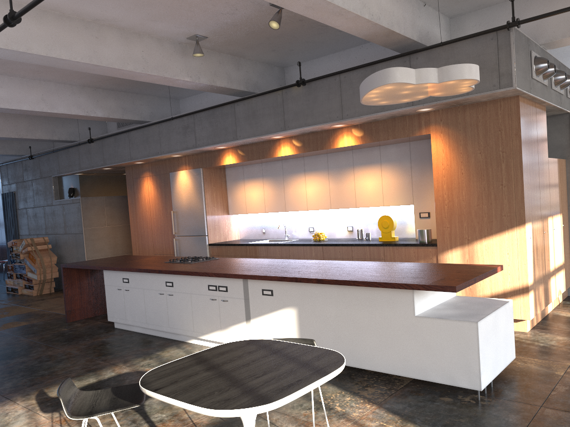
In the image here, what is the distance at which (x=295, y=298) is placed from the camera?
5.04 m

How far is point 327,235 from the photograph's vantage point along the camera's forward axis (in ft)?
27.3

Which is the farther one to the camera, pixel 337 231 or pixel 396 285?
pixel 337 231

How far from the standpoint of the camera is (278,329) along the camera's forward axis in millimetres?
5233

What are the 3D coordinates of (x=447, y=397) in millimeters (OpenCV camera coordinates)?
(1175, 1433, 4079)

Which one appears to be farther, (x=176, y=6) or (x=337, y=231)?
(x=337, y=231)

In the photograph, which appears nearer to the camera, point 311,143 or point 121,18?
point 121,18

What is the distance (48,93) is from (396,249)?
20.3ft

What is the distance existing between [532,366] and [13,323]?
26.0 ft

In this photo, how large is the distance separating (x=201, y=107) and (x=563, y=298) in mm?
7205

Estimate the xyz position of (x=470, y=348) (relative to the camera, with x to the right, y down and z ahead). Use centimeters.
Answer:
(131, 99, 392)

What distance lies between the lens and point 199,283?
5996mm

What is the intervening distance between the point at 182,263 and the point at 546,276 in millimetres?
4793

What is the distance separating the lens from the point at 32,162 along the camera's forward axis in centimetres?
1235

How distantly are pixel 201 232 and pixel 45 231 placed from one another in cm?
548

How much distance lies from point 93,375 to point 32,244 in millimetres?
7173

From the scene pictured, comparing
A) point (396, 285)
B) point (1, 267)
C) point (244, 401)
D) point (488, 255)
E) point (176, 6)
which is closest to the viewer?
point (244, 401)

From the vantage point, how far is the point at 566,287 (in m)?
7.12

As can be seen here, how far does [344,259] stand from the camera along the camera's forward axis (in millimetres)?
7201

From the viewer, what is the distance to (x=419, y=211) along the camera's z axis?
6.98 metres

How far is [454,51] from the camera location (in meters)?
5.44

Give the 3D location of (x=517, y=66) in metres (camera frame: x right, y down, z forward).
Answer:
(2.20, -1.64, 5.14)

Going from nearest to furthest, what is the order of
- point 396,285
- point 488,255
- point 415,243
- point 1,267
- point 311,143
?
point 396,285 < point 488,255 < point 415,243 < point 311,143 < point 1,267
